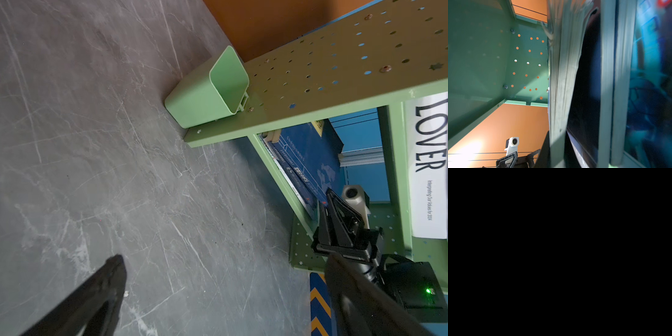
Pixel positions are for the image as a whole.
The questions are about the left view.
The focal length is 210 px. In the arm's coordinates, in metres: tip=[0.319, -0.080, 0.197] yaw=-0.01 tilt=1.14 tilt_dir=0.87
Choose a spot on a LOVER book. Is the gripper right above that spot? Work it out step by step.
LOVER book: pixel (431, 158)
Going straight down, the gripper lands at: (66, 243)
Error right in the image ≈ 0.230 m
Error up in the image ≈ 0.077 m
Image right, in the arm's axes = (cos(yaw), sin(yaw)) = (cos(-0.01), sin(-0.01)) = (1.000, -0.010)
Image up, in the arm's axes = (-sin(yaw), cos(yaw)) = (0.010, 1.000)
Move = error right × image right + error up × image up = 0.230 × (1.000, -0.010) + 0.077 × (0.010, 1.000) = (0.231, 0.075) m
New position = tip + move = (0.319, -0.080) + (0.231, 0.075) = (0.550, -0.005) m
Distance to move = √(0.231² + 0.075²) = 0.243 m
Lined up (within 0.02 m)? 0.243 ≥ 0.02, so no
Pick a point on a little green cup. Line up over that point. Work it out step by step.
Little green cup: pixel (211, 92)
Going straight down, the gripper lands at: (66, 243)
Error right in the image ≈ 0.082 m
Error up in the image ≈ 0.155 m
Image right, in the arm's axes = (cos(yaw), sin(yaw)) = (cos(-0.01), sin(-0.01)) = (1.000, -0.010)
Image up, in the arm's axes = (-sin(yaw), cos(yaw)) = (0.010, 1.000)
Move = error right × image right + error up × image up = 0.082 × (1.000, -0.010) + 0.155 × (0.010, 1.000) = (0.084, 0.154) m
New position = tip + move = (0.319, -0.080) + (0.084, 0.154) = (0.403, 0.074) m
Distance to move = √(0.084² + 0.154²) = 0.175 m
Lined up to begin with (within 0.02 m)? 0.175 ≥ 0.02, so no
